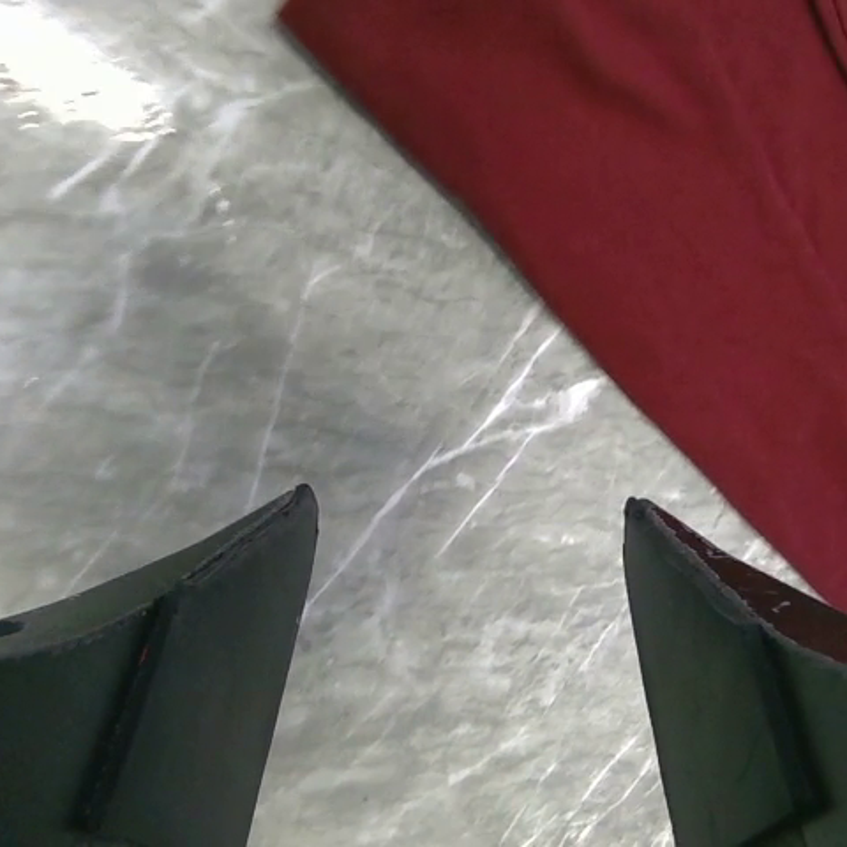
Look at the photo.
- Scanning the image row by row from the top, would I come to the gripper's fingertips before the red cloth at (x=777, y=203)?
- no
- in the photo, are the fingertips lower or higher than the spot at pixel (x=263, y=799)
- higher
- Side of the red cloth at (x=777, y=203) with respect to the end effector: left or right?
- right
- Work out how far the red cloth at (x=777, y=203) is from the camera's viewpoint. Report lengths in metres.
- 0.285 meters
